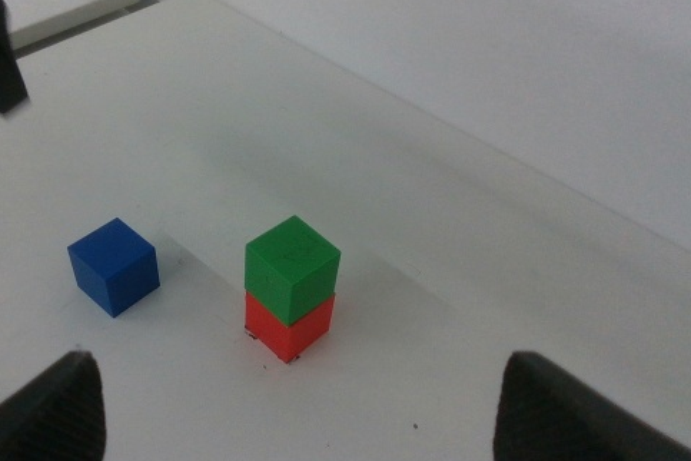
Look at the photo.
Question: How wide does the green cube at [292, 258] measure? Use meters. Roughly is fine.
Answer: 0.07

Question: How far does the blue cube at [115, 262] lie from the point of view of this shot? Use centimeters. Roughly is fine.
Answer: 51

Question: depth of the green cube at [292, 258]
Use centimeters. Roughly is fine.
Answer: 46

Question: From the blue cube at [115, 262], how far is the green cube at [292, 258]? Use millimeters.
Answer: 148

